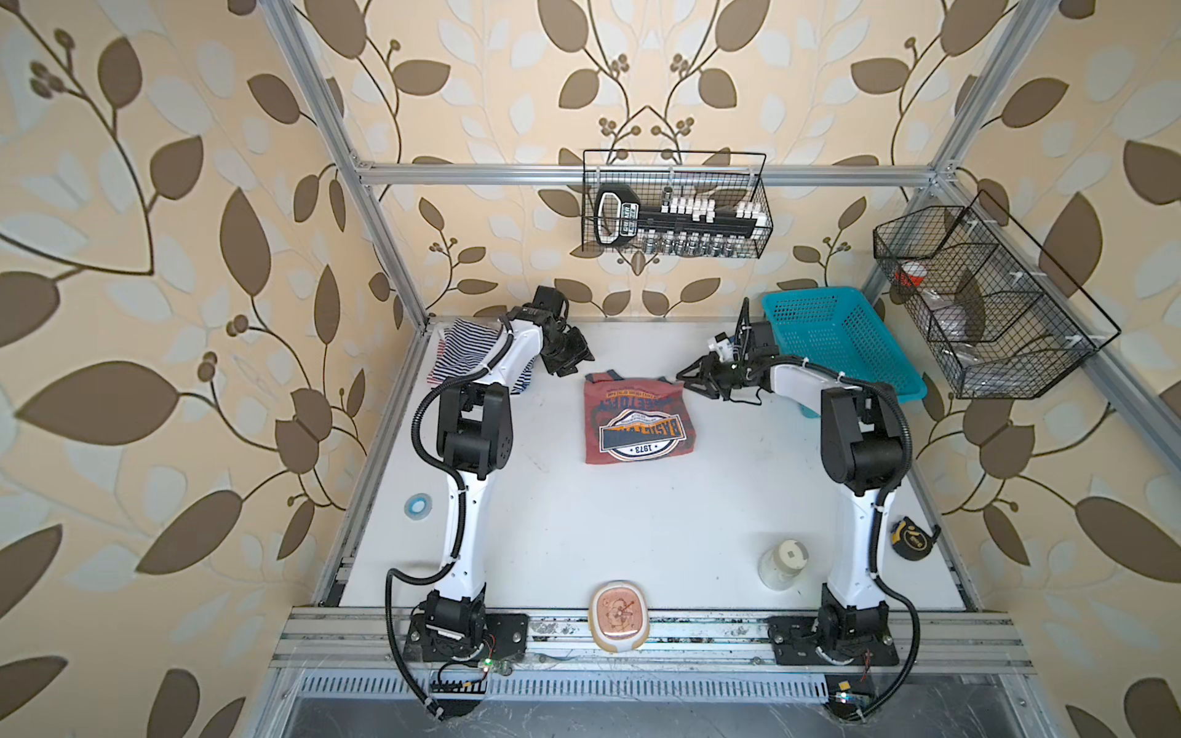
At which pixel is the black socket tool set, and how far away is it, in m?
(680, 226), 0.845 m
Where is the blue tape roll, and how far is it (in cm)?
(419, 505), 90.3 cm
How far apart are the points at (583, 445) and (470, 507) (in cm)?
36.5
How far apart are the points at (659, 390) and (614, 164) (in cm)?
48.7
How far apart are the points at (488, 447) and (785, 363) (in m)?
0.504
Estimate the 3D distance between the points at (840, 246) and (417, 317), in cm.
109.7
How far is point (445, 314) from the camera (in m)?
1.264
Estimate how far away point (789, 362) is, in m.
0.752
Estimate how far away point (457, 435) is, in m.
0.632
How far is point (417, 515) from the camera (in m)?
0.895
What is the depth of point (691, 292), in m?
1.191
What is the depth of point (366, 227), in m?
1.013
